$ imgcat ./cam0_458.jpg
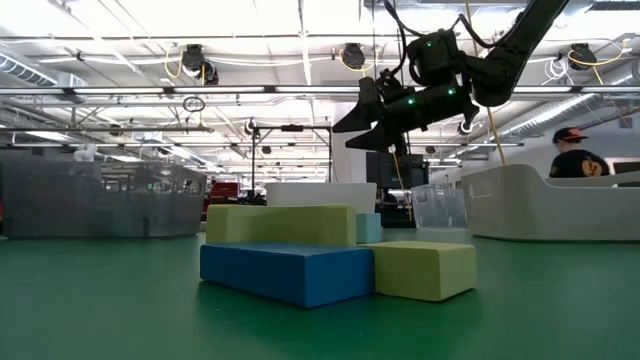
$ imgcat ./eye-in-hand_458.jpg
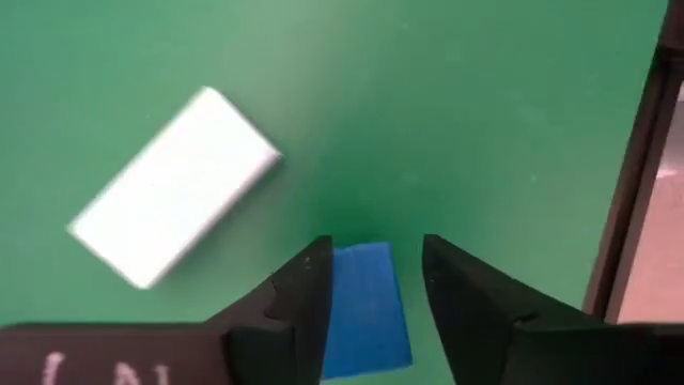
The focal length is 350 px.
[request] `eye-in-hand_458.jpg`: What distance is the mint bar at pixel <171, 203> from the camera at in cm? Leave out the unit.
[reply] 10.1
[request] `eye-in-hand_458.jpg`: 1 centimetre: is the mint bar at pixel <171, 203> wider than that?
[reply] yes
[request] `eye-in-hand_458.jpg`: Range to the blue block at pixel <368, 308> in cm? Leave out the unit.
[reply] 10.0
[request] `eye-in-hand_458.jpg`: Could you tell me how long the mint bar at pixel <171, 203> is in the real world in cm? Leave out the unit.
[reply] 5.9
